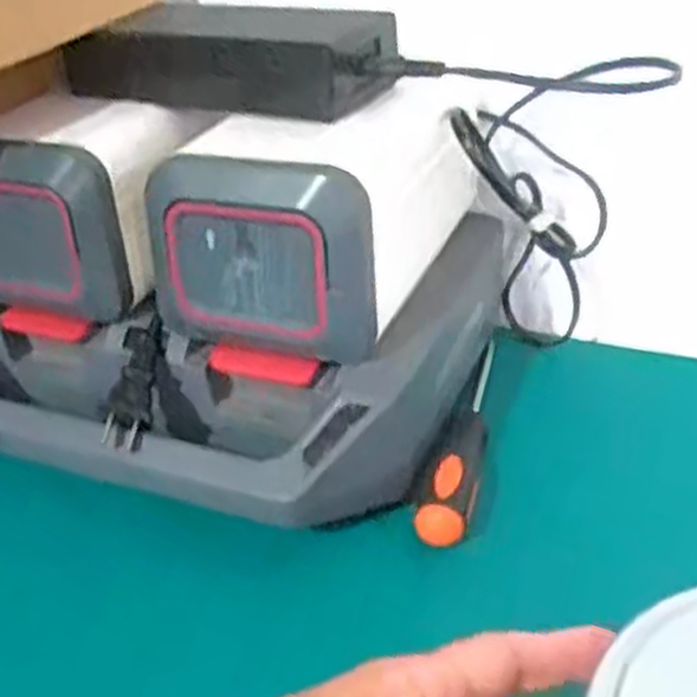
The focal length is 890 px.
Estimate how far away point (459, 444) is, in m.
0.457
